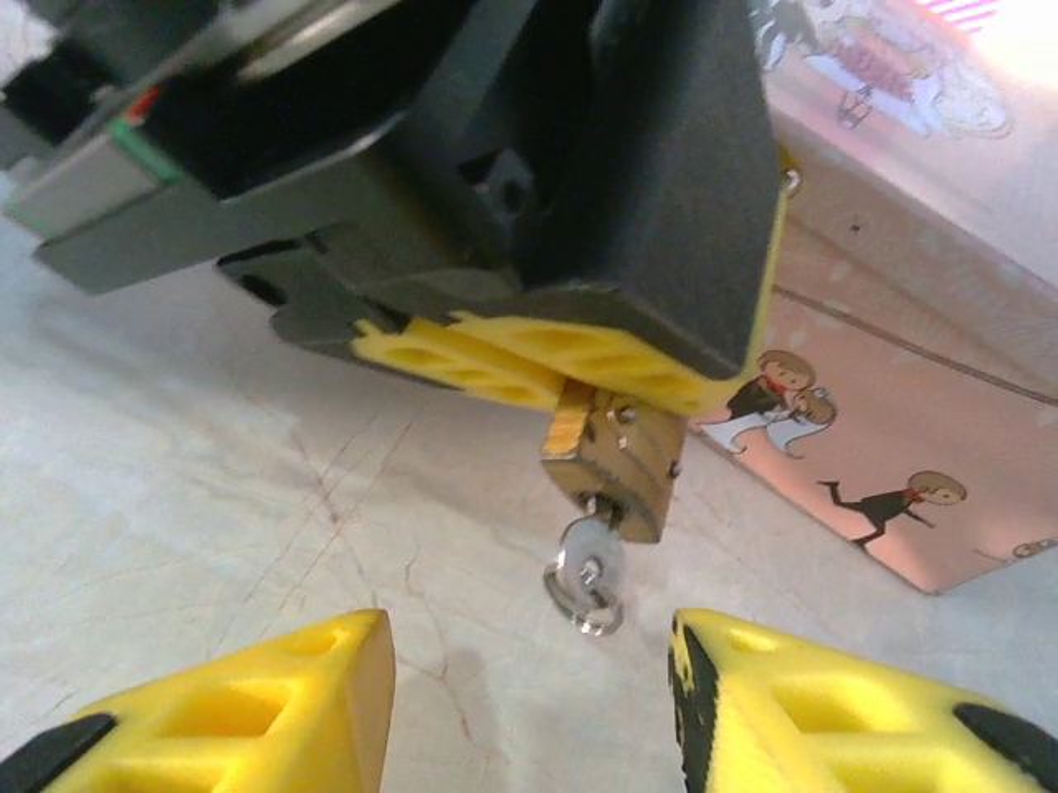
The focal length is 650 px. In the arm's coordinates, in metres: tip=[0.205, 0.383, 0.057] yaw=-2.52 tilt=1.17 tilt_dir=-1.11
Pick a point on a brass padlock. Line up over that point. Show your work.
Brass padlock: at (620, 465)
Spot straight below the gripper: (451, 716)
Error right in the picture ≈ 0.010 m
Error up in the picture ≈ 0.024 m
Picture right, in the arm's axes = (cos(yaw), sin(yaw)) = (cos(-2.52), sin(-2.52)) = (-0.813, -0.582)
Picture up, in the arm's axes = (-sin(yaw), cos(yaw)) = (0.582, -0.813)
Move = error right · picture right + error up · picture up = 0.010 · (-0.813, -0.582) + 0.024 · (0.582, -0.813) = (0.006, -0.025) m
New position = tip + move = (0.205, 0.383) + (0.006, -0.025) = (0.211, 0.358) m
Distance to move = √(0.006² + (-0.025)²) = 0.026 m
Already lined up (within 0.02 m)? 0.026 ≥ 0.02, so no
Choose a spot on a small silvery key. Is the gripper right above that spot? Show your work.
Small silvery key: at (587, 570)
Spot straight below the gripper: (451, 716)
Error right in the picture ≈ 0.011 m
Error up in the picture ≈ 0.013 m
Picture right, in the arm's axes = (cos(yaw), sin(yaw)) = (cos(-2.52), sin(-2.52)) = (-0.813, -0.582)
Picture up, in the arm's axes = (-sin(yaw), cos(yaw)) = (0.582, -0.813)
Move = error right · picture right + error up · picture up = 0.011 · (-0.813, -0.582) + 0.013 · (0.582, -0.813) = (-0.001, -0.017) m
New position = tip + move = (0.205, 0.383) + (-0.001, -0.017) = (0.204, 0.366) m
Distance to move = √((-0.001)² + (-0.017)²) = 0.017 m
Lined up (within 0.02 m)? 0.017 < 0.02, so yes
